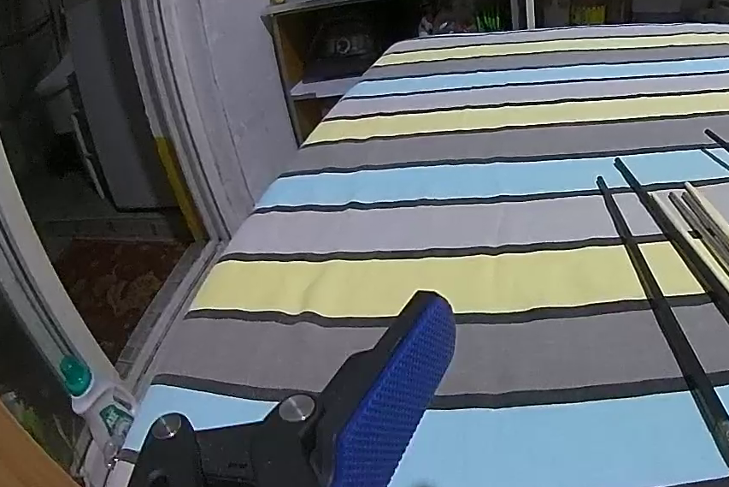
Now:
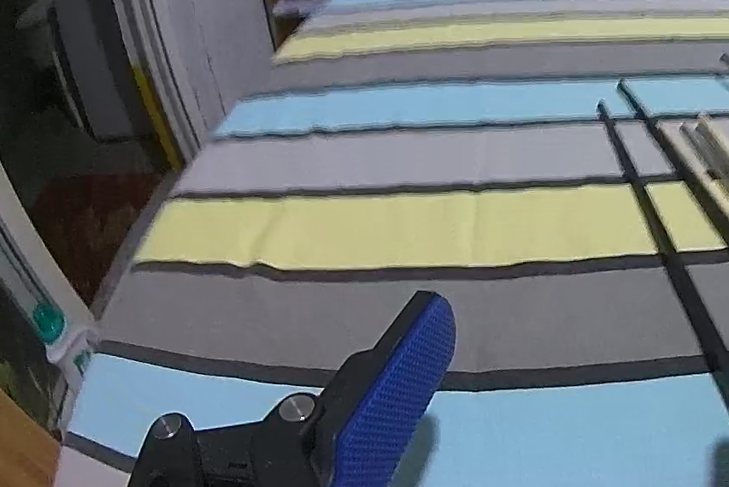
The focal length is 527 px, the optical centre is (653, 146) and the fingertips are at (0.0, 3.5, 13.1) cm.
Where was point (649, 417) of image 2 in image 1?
[640, 425]
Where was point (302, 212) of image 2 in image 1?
[344, 271]
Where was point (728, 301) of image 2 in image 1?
[706, 334]
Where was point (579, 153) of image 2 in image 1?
[582, 220]
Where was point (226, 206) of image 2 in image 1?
[275, 266]
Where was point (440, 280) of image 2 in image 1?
[466, 324]
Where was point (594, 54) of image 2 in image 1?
[594, 133]
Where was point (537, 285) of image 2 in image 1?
[548, 326]
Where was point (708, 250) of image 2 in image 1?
[690, 294]
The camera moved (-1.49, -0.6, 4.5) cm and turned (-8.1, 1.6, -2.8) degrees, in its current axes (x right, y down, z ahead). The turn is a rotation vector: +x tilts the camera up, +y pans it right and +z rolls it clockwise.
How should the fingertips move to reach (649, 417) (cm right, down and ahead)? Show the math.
Same point in image 1: (640, 425)
Lens distortion: too large to triangulate
Estimated depth ≈ 15.6 cm
Right of the camera ≈ -0.1 cm
Down from the camera ≈ 8.8 cm
From the fingertips = (right, down, depth) − fingertips = (-0.1, 8.8, 15.6) − (0.0, 3.5, 13.1) = (-0.1, 5.3, 2.5) cm
Between the fingers? no
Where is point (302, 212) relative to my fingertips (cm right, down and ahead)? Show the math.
Same point in image 1: (344, 271)
Lens distortion: too large to triangulate
Estimated depth ≈ 21.1 cm
Right of the camera ≈ -16.8 cm
Down from the camera ≈ 3.2 cm
From the fingertips = (right, down, depth) − fingertips = (-16.8, 3.2, 21.1) − (0.0, 3.5, 13.1) = (-16.8, -0.3, 8.0) cm
Between the fingers? no
